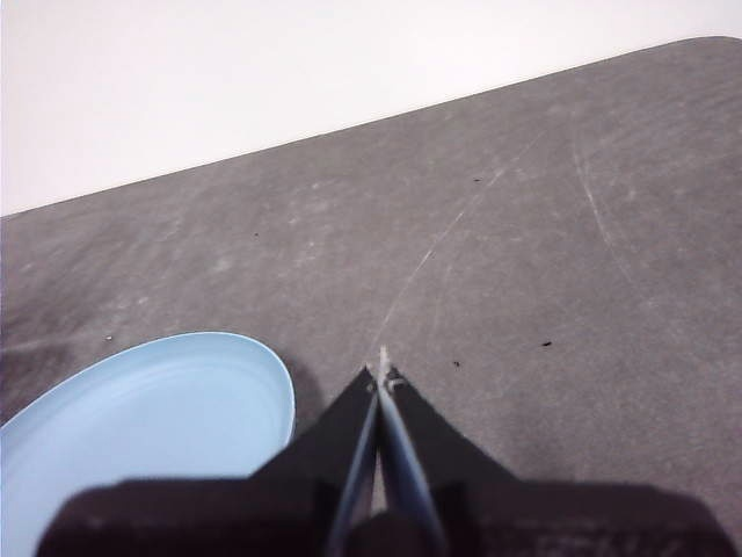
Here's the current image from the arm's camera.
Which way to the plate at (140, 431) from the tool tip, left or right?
left
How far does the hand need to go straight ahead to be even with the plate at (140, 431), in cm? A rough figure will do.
15
